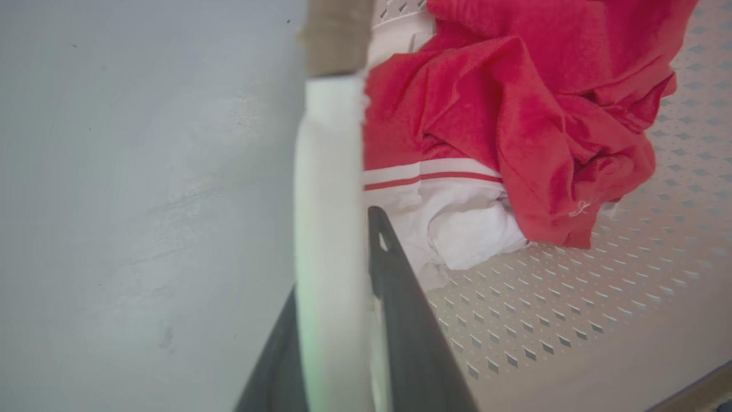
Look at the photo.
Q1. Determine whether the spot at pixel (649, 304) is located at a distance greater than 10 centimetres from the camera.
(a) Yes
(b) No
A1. a

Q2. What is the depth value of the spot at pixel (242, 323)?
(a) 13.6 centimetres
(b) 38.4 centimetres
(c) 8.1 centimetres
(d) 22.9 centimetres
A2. d

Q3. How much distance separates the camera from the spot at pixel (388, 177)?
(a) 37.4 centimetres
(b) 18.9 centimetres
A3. b

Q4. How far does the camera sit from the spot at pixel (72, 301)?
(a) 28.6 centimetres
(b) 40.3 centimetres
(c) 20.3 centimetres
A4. c

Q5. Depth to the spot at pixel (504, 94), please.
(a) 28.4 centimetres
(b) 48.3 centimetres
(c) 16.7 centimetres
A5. c

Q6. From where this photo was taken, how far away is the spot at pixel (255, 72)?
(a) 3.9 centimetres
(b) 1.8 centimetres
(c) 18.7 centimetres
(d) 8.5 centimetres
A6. c

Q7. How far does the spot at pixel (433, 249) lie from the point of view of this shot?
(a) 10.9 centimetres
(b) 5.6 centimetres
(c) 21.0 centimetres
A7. c

